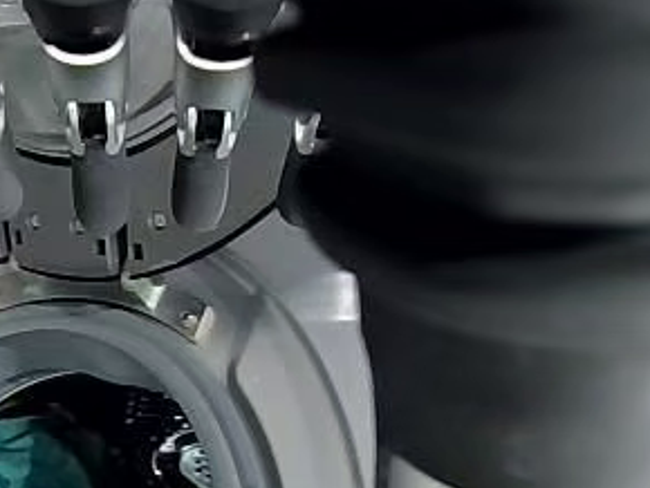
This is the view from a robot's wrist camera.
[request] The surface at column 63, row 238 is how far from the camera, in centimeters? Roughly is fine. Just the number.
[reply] 39
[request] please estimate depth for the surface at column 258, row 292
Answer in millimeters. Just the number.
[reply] 394
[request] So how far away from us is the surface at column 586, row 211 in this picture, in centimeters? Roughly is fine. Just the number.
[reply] 6
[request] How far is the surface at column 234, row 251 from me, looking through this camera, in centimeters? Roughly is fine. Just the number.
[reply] 36
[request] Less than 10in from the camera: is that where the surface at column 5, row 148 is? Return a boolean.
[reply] True
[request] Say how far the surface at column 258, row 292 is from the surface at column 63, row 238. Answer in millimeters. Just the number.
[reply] 116
